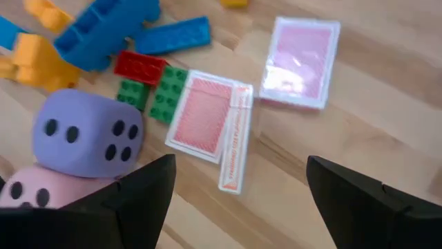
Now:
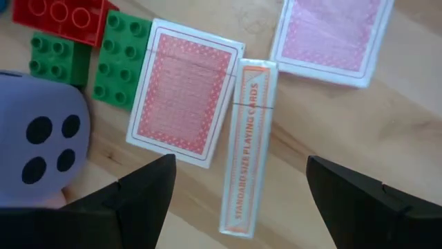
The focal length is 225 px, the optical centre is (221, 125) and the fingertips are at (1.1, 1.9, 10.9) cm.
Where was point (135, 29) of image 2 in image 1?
[179, 75]
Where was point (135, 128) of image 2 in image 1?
[172, 135]
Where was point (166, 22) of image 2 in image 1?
[198, 71]
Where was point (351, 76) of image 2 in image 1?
[312, 100]
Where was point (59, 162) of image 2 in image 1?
[122, 153]
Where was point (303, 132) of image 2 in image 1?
[287, 143]
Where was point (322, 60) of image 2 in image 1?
[292, 91]
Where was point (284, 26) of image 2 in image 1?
[267, 73]
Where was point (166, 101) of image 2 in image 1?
[193, 117]
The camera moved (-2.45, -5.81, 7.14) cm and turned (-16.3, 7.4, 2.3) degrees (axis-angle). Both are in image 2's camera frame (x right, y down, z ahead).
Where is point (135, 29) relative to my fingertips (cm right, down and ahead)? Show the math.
Match in image 1: (179, 75)
Lens distortion: small
With the camera's turn undone = (179, 75) rotated by (16.3, -7.4, -2.3) degrees = (137, 0)
Shift in y = 0 − 29 = -29 px
Pixels from centre = 0 − 125 = -125 px
Depth = (focal length × move down − pixels from centre × move ahead) ÷ shift = (225 × (-5.81) − (-125) × 7.14) ÷ (-29) = (-1307.25 − (-892.5)) ÷ (-29) = -414.75 ÷ (-29) = 14.3 cm
Right of the camera = (x − centre x) × depth ÷ focal length = (135 − 221) × 14.3 ÷ 225 = -5.5 cm
Down from the camera = (y − centre y) × depth ÷ focal length = (29 − 125) × 14.3 ÷ 225 = -6.1 cm
Offset = (right, down, depth) − fingertips = (-5.5, -6.1, 14.3) − (1.1, 1.9, 10.9) = (-6.6, -8.0, 3.4) cm
Would the fingertips close on that exact spot? no
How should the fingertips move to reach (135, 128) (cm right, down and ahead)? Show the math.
Match in image 1: (172, 135)
Lens distortion: small
With the camera's turn undone = (172, 135) rotated by (16.3, -7.4, -2.3) degrees = (138, 72)
Shift in y = 72 − 128 = -56 px
Pixels from centre = 72 − 125 = -53 px
Depth = (focal length × move down − pixels from centre × move ahead) ÷ shift = (225 × (-5.81) − (-53) × 7.14) ÷ (-56) = (-1307.25 − (-378.42)) ÷ (-56) = -928.83 ÷ (-56) = 16.6 cm
Right of the camera = (x − centre x) × depth ÷ focal length = (135 − 221) × 16.6 ÷ 225 = -6.3 cm
Down from the camera = (y − centre y) × depth ÷ focal length = (128 − 125) × 16.6 ÷ 225 = 0.2 cm
Offset = (right, down, depth) − fingertips = (-6.3, 0.2, 16.6) − (1.1, 1.9, 10.9) = (-7.4, -1.7, 5.7) cm
Would the fingertips close on that exact spot? no
